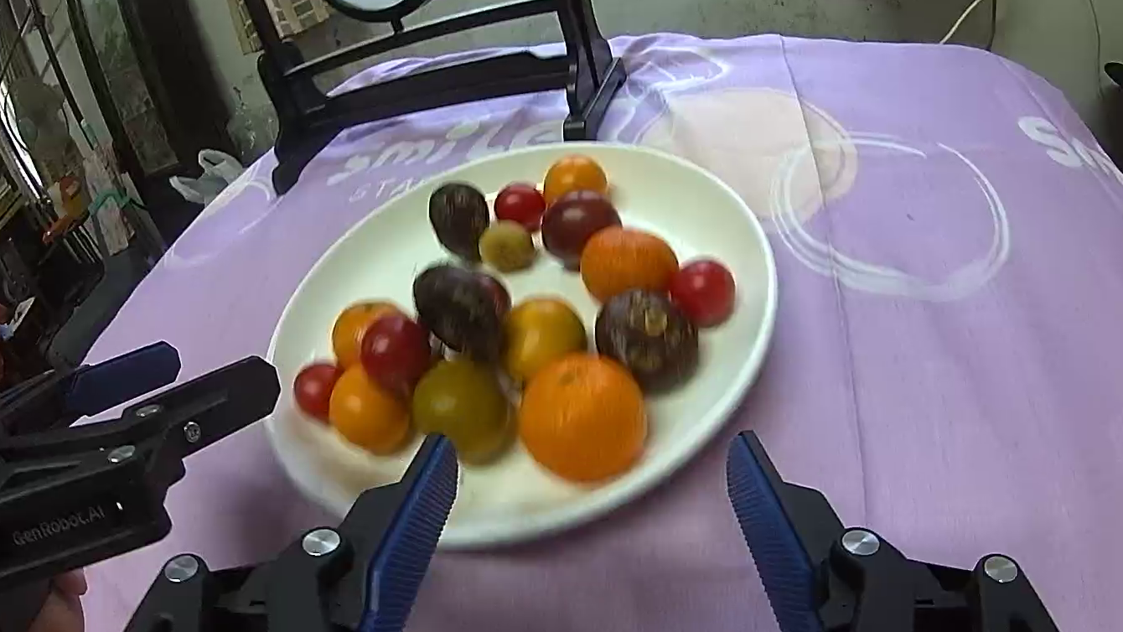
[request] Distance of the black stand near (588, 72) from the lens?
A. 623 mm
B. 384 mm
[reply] B. 384 mm
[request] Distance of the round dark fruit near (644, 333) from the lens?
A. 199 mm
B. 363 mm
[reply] A. 199 mm
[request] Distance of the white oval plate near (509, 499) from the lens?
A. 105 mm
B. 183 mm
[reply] B. 183 mm
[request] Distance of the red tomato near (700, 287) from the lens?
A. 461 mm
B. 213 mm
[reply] B. 213 mm
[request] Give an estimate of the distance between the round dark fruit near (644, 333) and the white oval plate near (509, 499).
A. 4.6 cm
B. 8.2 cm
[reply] B. 8.2 cm
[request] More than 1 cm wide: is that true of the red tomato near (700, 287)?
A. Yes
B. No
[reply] A. Yes
